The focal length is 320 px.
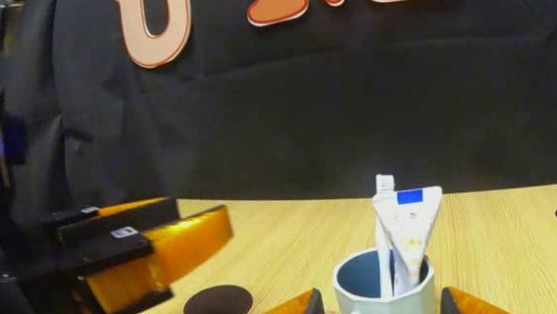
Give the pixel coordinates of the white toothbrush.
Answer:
[383, 185]

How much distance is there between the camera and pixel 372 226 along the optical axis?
18.34 inches

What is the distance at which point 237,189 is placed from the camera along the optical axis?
70.7cm

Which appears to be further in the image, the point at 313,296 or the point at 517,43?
the point at 517,43

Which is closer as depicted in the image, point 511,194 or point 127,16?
point 511,194

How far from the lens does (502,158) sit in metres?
0.428

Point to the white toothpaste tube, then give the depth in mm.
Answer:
[411,228], 185 mm

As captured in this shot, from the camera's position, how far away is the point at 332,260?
390mm

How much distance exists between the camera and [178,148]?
73.7 centimetres

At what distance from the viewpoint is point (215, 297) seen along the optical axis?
1.161 feet

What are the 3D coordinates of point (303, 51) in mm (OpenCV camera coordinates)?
(34, -201, 507)

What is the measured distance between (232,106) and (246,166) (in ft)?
0.472

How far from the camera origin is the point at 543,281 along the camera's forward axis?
0.212m

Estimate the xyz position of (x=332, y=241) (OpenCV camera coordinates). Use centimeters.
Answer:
(7.5, 14.1, 44.3)

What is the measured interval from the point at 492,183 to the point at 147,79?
786 millimetres

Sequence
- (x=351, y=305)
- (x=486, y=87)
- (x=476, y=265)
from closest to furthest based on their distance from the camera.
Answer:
1. (x=351, y=305)
2. (x=476, y=265)
3. (x=486, y=87)

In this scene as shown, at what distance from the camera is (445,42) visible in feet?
1.300

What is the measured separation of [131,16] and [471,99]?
785 millimetres

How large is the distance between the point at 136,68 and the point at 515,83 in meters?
0.807

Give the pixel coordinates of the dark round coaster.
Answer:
(218, 304)
